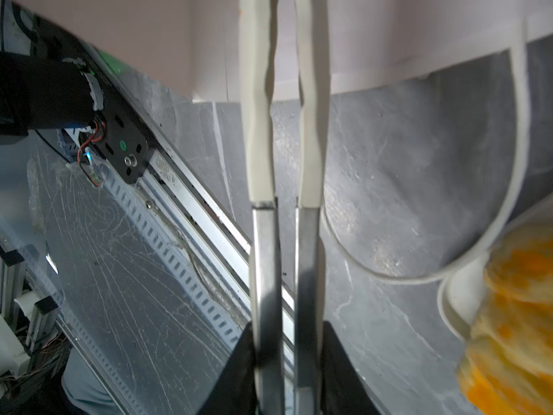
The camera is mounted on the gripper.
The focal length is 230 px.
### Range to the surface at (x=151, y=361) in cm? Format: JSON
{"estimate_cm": 40.3}

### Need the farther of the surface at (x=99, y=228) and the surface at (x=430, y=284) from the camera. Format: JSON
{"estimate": "surface at (x=99, y=228)"}

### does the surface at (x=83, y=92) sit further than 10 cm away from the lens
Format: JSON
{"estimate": true}

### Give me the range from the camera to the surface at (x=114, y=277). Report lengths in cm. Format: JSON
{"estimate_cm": 37.5}

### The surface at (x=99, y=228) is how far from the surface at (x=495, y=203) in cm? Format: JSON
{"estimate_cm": 45.1}

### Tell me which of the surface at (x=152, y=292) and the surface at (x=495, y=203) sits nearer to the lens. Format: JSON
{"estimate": "surface at (x=495, y=203)"}

